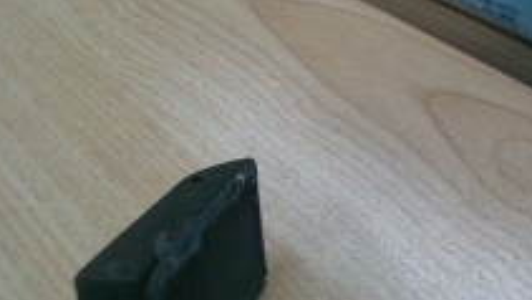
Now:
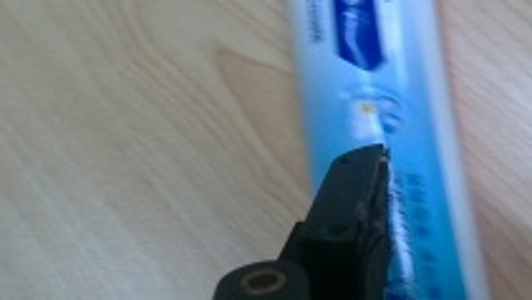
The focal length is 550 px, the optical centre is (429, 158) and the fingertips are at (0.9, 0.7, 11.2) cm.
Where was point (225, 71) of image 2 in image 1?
[260, 11]
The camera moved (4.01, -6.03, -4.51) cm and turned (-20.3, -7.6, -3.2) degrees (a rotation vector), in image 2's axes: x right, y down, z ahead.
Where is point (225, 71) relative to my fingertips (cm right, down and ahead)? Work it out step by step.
Same point in image 1: (260, 11)
Lens distortion: small
Corrected for the turn = (260, 11) rotated by (20.3, 7.6, 3.2) degrees = (330, -230)
Shift in y = -230 - 71 = -301 px
Pixels from centre = -230 - 158 = -388 px
Depth = (focal length * move down - pixels from centre * move ahead) / shift = (550 * (-6.03) - (-388) * (-4.51)) / (-301) = (-3316.5 - 1749.88) / (-301) = -5066.38 / (-301) = 16.8 cm
Right of the camera = (x - centre x) * depth / focal length = (225 - 429) * 16.8 / 550 = -6.2 cm
Down from the camera = (y - centre y) * depth / focal length = (71 - 158) * 16.8 / 550 = -2.7 cm
Offset = (right, down, depth) - fingertips = (-6.2, -2.7, 16.8) - (0.9, 0.7, 11.2) = (-7.1, -3.4, 5.6) cm
Would the fingertips close on that exact spot? no
